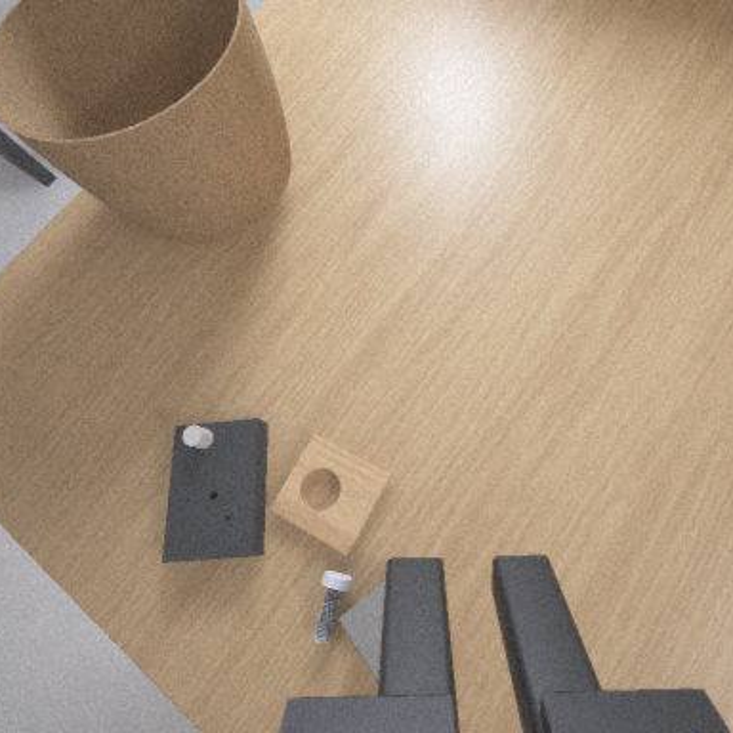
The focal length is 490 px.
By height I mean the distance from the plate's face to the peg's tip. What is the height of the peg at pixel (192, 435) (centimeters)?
1.8 cm
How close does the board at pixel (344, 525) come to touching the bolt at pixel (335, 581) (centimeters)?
1.4 cm
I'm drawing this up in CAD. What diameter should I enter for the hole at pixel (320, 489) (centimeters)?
3.5 cm
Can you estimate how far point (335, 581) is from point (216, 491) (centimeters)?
12.3 cm
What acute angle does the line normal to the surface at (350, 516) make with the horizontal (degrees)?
90°
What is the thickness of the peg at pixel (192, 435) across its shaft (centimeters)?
1.7 cm
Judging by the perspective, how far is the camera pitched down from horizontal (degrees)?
67°
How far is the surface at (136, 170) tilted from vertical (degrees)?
2°
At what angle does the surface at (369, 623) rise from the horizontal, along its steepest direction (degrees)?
0°
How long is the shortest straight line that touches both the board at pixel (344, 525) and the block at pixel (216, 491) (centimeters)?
0.7 cm
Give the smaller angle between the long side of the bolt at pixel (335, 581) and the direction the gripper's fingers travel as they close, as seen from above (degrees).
75°
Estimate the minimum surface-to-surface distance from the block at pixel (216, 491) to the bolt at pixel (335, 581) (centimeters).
5.7 cm
